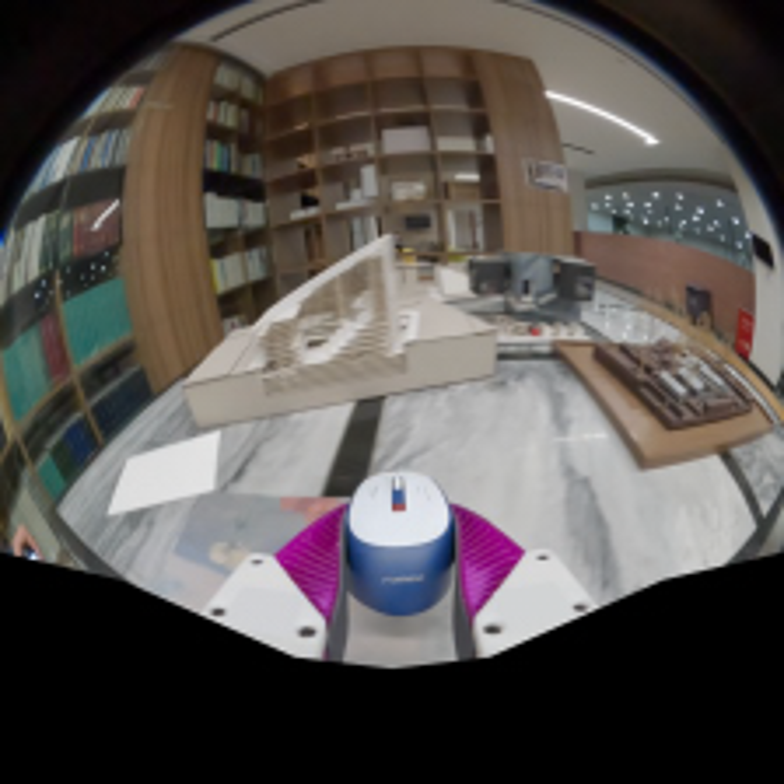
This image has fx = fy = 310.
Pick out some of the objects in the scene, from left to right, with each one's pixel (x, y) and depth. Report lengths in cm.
1. white paper sheet: [180, 470]; 35.8 cm
2. wooden bookshelf: [246, 299]; 236.6 cm
3. white architectural model: [358, 330]; 47.0 cm

